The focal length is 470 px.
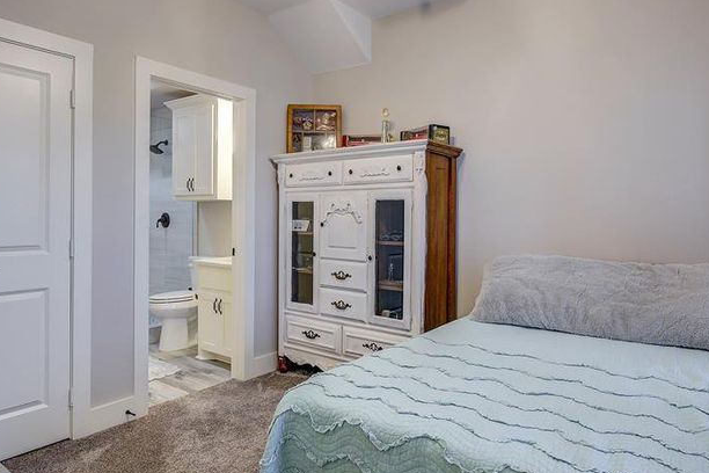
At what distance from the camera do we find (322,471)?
1.32 meters

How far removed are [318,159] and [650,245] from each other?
2.09 m

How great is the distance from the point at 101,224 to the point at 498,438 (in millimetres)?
2345

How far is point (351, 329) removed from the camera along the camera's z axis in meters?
3.13

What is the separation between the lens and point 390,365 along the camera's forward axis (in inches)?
65.1

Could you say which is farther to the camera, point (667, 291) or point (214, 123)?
point (214, 123)

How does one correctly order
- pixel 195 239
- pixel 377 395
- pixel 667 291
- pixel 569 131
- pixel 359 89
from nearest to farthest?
pixel 377 395 → pixel 667 291 → pixel 569 131 → pixel 359 89 → pixel 195 239

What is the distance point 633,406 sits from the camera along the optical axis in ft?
4.39

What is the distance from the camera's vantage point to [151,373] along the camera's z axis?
3598 millimetres

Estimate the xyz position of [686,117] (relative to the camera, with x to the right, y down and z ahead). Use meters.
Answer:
(1.72, -0.62, 2.39)

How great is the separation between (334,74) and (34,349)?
2730 mm

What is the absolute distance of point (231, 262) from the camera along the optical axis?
3.70 metres

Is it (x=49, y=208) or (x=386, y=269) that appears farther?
(x=386, y=269)

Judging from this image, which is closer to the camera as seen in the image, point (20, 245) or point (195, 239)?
point (20, 245)

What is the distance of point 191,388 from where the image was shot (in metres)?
3.28

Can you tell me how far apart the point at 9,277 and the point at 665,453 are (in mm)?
2673

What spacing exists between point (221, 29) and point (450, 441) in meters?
3.00

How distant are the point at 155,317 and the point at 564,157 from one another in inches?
140

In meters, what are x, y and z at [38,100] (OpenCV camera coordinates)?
(-1.59, -0.69, 2.32)

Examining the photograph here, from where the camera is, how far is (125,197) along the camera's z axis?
2.68 meters

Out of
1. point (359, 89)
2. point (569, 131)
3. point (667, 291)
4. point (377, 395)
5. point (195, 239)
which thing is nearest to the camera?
point (377, 395)

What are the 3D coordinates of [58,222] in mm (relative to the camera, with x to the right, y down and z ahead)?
(-1532, -80, 2417)

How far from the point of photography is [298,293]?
3479 mm
